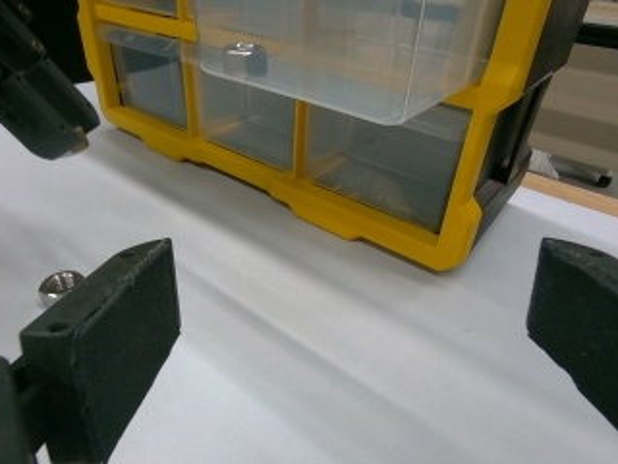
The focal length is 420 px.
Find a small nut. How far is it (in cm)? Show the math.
Location: (242, 55)
Edge pixels: (245, 43), (245, 76)
Size in the image = 76 - 43 = 33 px
Physical size ≈ 1.4 cm
Distance = focal length · physical size / size in the image = 420 · 1.4 / 33 = 17.8 cm
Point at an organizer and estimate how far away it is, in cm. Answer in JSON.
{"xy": [356, 103], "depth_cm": 16.4}
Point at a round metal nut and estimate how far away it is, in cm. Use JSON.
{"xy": [55, 283], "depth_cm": 22.5}
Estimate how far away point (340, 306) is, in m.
0.242
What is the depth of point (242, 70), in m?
0.195
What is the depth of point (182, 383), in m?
0.192
